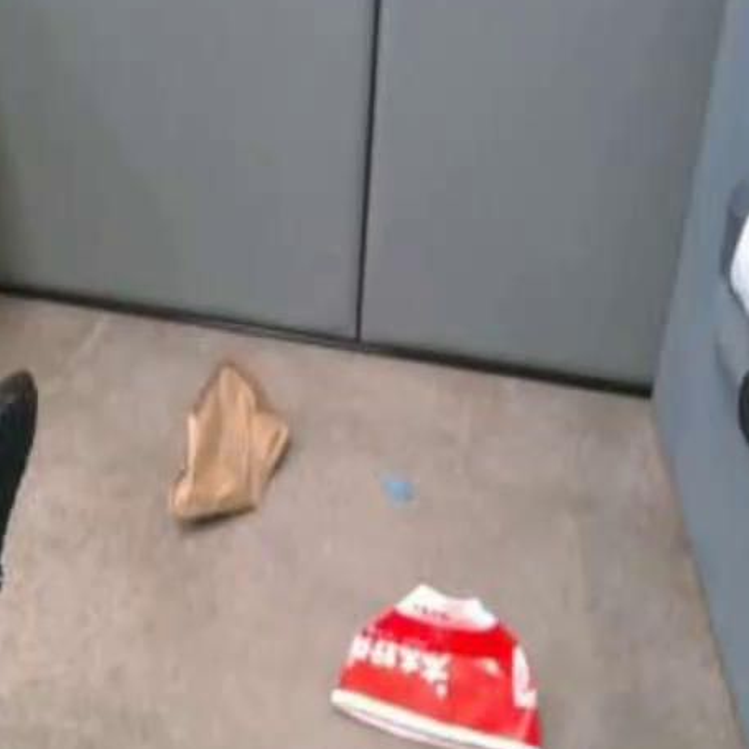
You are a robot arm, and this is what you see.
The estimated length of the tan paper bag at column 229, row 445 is 17.2 cm.
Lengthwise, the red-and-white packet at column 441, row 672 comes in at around 15.9 cm.
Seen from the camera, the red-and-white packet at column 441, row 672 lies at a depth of 68.0 cm.
